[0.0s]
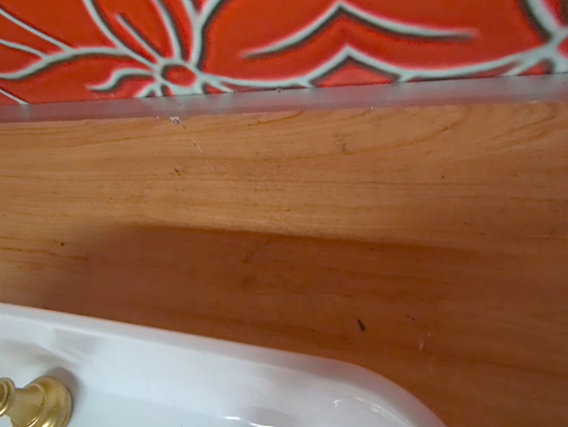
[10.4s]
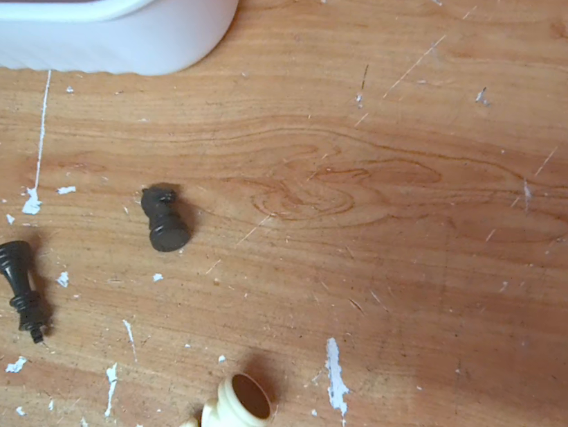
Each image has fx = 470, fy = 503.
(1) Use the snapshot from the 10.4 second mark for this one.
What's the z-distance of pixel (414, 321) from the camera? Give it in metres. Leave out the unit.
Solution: 0.191
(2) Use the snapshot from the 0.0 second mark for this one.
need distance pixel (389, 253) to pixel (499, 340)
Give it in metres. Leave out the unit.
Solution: 0.056
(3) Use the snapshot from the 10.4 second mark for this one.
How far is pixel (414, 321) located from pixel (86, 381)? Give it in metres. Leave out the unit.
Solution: 0.151
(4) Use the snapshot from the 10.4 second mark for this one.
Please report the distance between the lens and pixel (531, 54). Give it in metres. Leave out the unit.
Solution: 0.211
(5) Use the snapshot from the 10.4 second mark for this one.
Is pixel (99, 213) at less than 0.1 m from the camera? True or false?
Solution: false
